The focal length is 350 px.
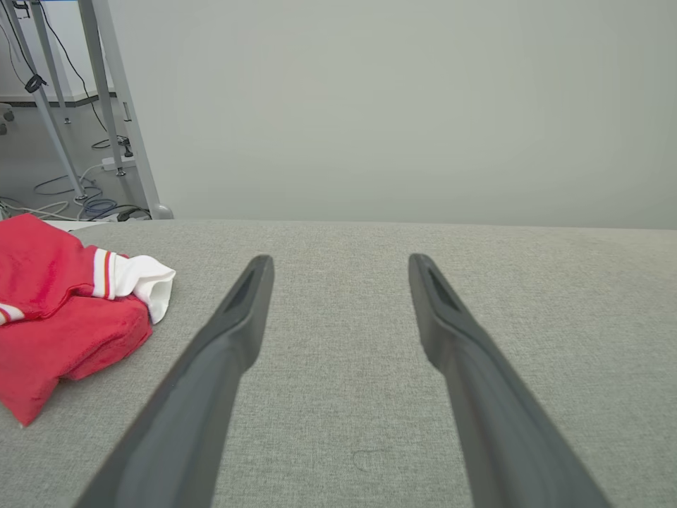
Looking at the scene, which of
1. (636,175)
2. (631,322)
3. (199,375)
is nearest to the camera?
(199,375)

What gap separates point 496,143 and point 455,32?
0.200m

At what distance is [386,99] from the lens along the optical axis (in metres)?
0.575

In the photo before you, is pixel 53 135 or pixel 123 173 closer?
pixel 53 135

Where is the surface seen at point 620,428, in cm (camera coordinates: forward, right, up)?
(23.2, 18.9, -11.7)

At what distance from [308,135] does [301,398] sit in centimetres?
49.5

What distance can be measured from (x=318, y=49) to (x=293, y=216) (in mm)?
318

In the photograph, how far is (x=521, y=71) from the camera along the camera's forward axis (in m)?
0.538

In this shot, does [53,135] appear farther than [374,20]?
Yes

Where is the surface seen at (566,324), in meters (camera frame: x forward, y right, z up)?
(0.307, 0.201, -0.062)

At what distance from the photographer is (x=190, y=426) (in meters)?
0.061

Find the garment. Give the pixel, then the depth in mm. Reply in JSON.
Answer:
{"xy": [25, 303], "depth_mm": 238}

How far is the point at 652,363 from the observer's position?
0.275 metres

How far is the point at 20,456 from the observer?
7.97 inches

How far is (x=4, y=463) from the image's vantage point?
19.9cm

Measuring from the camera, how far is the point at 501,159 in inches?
24.64

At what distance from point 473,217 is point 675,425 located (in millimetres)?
504

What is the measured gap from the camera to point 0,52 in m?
2.201
